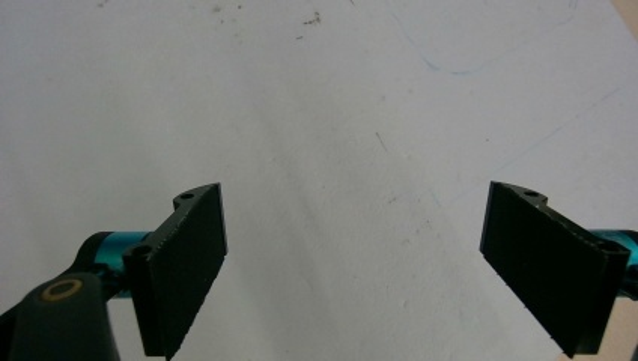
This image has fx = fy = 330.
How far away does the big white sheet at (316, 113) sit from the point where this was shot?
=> 21.7 cm
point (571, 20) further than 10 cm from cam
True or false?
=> True
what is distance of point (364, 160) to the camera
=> 21.7 cm
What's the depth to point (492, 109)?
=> 24.5 cm
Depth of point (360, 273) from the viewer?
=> 20.2 cm
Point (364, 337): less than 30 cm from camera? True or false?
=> True
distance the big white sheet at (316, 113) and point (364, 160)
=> 4.4 cm
